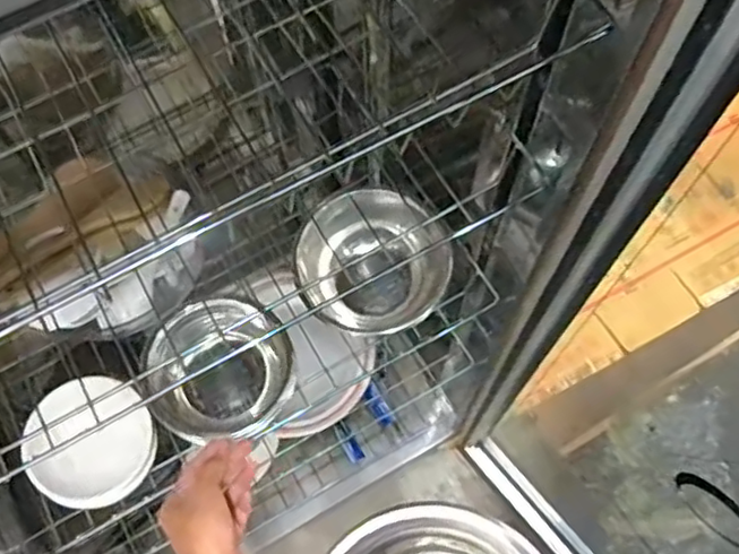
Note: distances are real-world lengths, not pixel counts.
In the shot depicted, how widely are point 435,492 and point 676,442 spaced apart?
20.09 inches

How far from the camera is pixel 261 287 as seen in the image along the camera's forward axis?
795 millimetres

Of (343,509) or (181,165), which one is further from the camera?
(343,509)

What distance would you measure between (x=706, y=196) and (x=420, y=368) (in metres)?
0.842

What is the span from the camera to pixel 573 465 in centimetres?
142.1

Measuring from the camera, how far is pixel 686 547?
1328 mm

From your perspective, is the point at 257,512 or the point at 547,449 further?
the point at 547,449

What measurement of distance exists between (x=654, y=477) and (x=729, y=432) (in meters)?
0.190

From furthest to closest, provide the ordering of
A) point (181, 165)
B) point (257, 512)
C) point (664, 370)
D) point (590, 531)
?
point (664, 370), point (590, 531), point (257, 512), point (181, 165)

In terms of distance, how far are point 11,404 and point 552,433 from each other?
40.33 inches

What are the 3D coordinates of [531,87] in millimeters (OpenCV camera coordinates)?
(118, -139, 511)

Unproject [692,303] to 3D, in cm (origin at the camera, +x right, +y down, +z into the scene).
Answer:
(71.6, 5.9, 156.0)

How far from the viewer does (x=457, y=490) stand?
1.416m

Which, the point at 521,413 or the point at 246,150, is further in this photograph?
the point at 521,413

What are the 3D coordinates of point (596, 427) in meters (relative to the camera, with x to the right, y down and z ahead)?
(0.475, 0.316, 1.461)

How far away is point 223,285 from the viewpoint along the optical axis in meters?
0.787

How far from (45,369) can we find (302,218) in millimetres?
539

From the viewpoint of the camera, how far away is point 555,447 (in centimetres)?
144.0

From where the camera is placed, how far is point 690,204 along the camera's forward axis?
5.281ft

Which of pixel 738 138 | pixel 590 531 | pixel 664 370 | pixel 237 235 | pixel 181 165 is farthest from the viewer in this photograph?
pixel 738 138

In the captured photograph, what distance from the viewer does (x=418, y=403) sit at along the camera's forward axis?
1277 millimetres

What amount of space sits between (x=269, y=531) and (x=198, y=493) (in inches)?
28.78

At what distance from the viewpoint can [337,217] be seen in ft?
2.540
